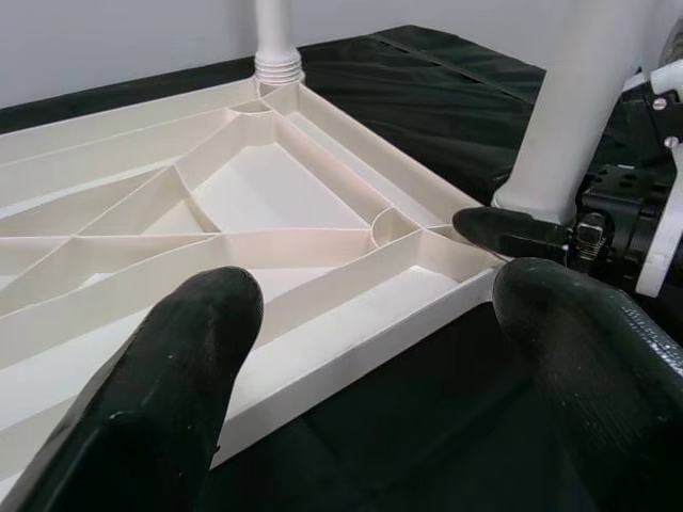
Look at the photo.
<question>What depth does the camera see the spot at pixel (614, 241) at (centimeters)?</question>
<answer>I'd say 20.6 centimeters.</answer>
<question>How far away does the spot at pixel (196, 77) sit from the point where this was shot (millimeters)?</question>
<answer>About 487 millimeters from the camera.</answer>
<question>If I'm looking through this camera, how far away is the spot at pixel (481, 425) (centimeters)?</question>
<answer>Looks like 18.8 centimeters.</answer>
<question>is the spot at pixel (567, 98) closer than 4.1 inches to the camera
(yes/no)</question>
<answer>no</answer>
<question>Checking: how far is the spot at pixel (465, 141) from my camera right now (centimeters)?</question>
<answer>The depth is 38.4 centimeters.</answer>
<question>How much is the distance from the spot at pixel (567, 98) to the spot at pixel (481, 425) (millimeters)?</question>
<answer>Straight line: 161 millimeters.</answer>
